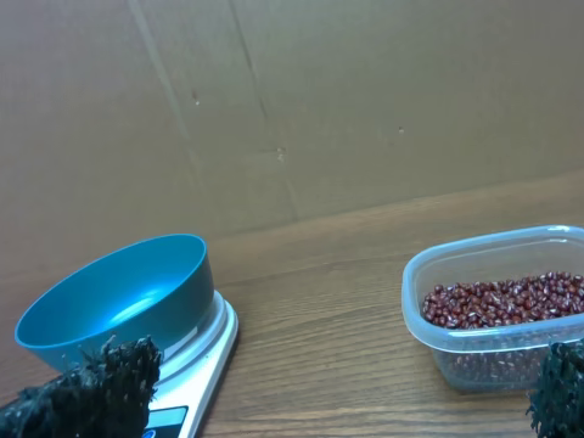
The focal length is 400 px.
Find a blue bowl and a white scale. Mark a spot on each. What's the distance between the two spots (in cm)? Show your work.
Blue bowl: pixel (138, 296), depth ≈ 43.5 cm
White scale: pixel (197, 357), depth ≈ 35.9 cm
Difference across the image ≈ 10.4 cm
Depth difference = 43.5 − 35.9 = 7.6 cm
Distance = √(difference across the image² + depth difference²) = √(10.4² + 7.6²) = 12.9 cm
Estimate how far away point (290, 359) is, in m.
0.369
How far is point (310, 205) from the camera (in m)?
0.641
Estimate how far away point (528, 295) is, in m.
0.311
